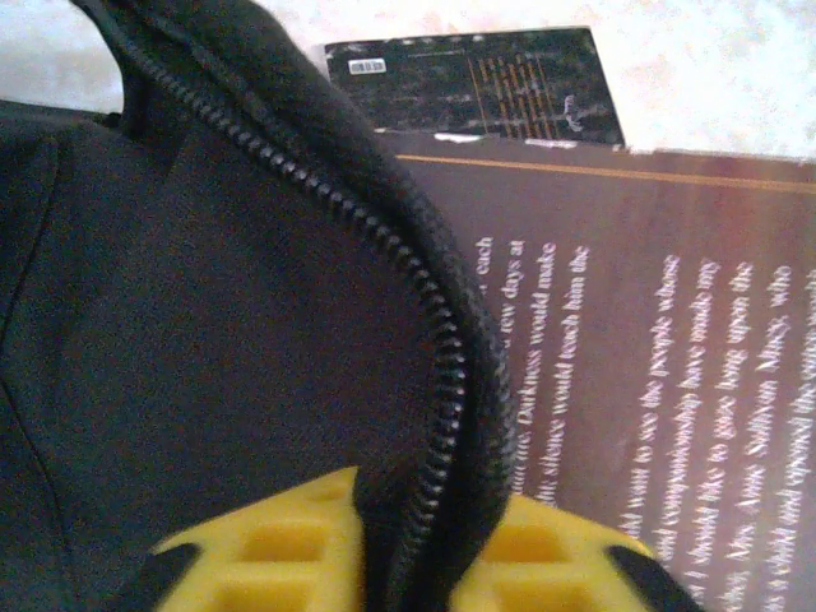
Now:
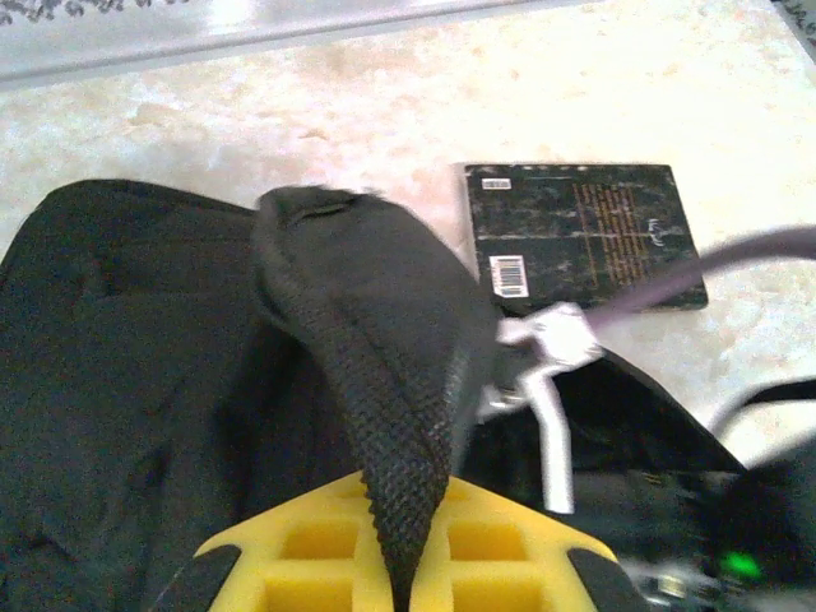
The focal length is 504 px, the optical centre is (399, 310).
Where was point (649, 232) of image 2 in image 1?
[565, 114]
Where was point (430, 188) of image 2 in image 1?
hidden
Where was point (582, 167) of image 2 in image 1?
[478, 37]
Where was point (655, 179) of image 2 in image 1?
[572, 46]
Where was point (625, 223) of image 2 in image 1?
[534, 105]
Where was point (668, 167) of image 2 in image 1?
[588, 30]
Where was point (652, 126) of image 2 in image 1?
out of view
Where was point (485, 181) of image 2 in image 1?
[352, 64]
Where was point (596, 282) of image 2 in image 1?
hidden
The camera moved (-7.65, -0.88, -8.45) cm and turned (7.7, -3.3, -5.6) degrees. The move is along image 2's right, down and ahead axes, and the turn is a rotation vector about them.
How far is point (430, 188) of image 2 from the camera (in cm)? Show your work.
Same point in image 1: hidden, so can't triangulate
Depth ~ 47.2 cm
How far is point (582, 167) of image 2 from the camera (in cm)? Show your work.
Same point in image 1: (478, 37)
Lens distortion: small
With the camera's turn undone = (478, 37) rotated by (-7.7, 3.3, 5.6) degrees = (524, 126)
Shift in x = 524 - 582 = -58 px
Pixels from centre = 524 - 399 = 125 px
Depth = (focal length * move right - pixels from centre * move ahead) / shift = (504 * (-7.65) - 125 * (-8.45)) / (-58) = (-3855.6 - (-1056.25)) / (-58) = -2799.35 / (-58) = 48.3 cm
